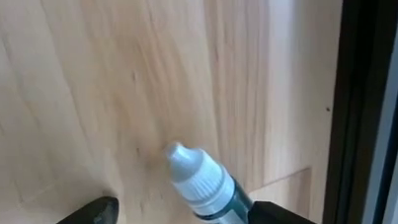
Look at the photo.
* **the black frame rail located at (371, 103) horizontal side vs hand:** Right
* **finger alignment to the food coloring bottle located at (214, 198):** 0.8 centimeters to the right, 1.1 centimeters up
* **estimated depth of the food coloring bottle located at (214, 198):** 9.4 centimeters
